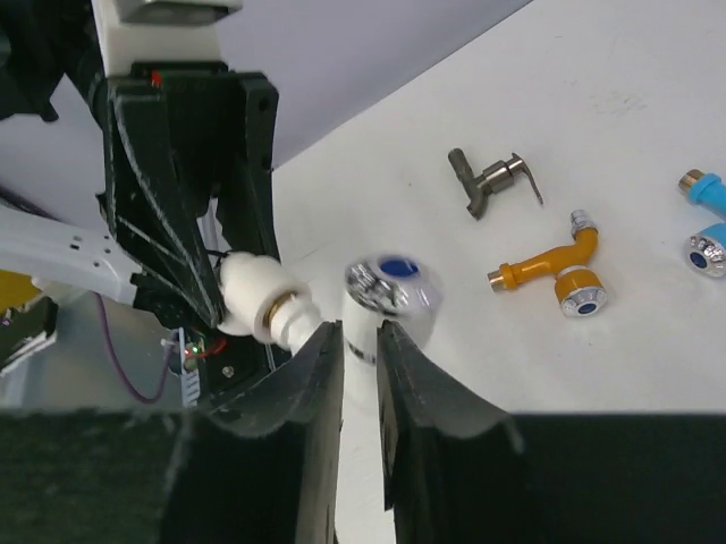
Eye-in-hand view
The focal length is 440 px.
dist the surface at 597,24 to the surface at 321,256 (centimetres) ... 46.2
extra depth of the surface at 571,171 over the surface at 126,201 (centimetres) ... 24.2
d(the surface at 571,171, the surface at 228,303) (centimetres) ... 40.0
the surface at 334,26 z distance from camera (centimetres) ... 66.1
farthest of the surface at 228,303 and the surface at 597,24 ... surface at 597,24
